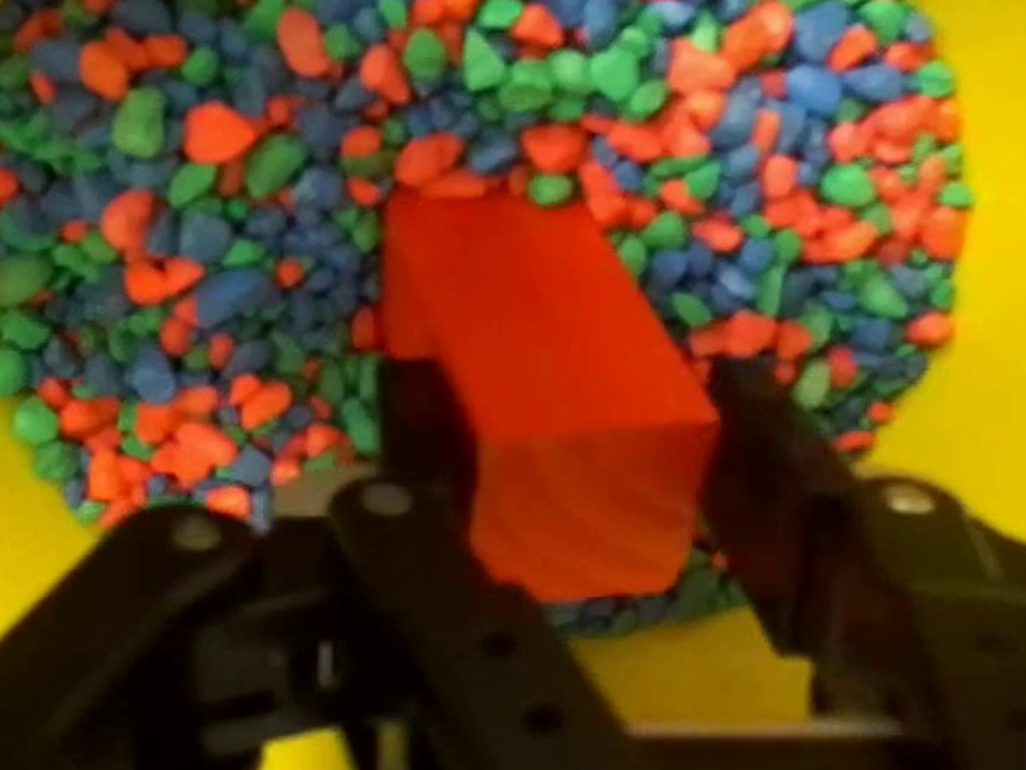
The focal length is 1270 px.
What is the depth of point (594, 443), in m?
0.151
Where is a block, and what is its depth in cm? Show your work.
Pixel: (513, 303)
Opposite edges: (476, 199), (639, 592)
Span in the image = sqrt((639 - 476)**2 + (592 - 199)**2) = 425 px
True span ~ 5.9 cm
Distance = focal length * true span / span in the image = 1270 * 5.9 / 425 = 17.6 cm
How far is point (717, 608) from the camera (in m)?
0.225
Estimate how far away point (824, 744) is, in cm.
9.5
